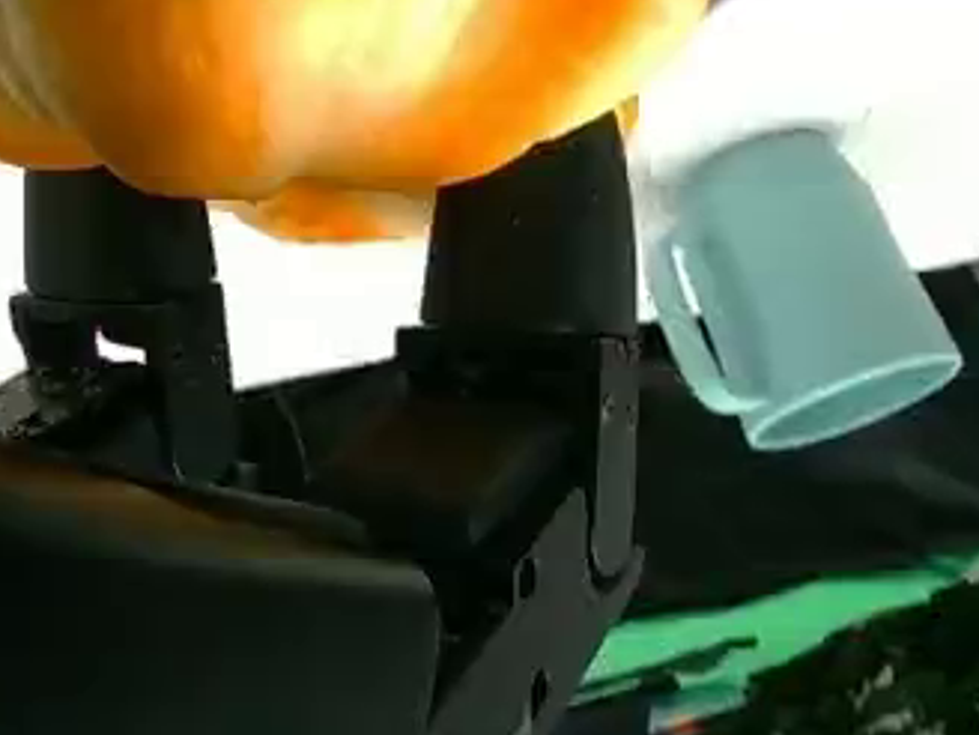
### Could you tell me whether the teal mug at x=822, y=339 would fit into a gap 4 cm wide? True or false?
False.

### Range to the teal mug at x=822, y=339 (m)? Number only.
0.378

